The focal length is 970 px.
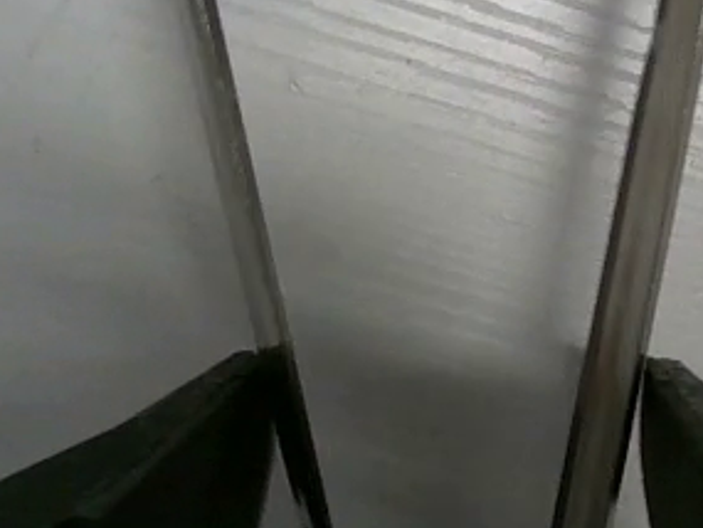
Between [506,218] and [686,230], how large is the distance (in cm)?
3.1

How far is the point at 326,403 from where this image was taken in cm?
16.0

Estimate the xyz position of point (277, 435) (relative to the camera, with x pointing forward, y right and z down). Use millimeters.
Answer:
(161, -12, 28)

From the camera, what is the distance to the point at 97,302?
15.7 cm

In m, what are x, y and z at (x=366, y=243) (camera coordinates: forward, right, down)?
(0.157, 0.003, -0.003)

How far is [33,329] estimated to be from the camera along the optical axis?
15.8cm

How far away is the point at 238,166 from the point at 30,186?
0.031 m

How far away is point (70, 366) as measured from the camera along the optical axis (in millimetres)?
159

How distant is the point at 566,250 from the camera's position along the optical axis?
0.157 m

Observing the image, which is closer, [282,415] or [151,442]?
[151,442]

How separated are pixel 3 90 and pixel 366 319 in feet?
0.212

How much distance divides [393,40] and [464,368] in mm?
54

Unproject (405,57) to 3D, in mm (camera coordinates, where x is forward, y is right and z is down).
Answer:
(153, 9, -32)

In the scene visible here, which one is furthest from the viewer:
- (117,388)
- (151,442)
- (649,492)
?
(117,388)

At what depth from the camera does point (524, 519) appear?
16.4 centimetres

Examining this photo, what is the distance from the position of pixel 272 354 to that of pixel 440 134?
44 millimetres

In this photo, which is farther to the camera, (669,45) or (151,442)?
(669,45)

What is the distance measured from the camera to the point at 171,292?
0.516 ft

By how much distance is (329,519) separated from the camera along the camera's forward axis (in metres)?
0.163

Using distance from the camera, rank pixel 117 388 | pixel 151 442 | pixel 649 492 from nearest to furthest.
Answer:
1. pixel 151 442
2. pixel 649 492
3. pixel 117 388

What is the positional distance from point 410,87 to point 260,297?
4.1 centimetres

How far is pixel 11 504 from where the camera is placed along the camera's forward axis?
0.093 meters
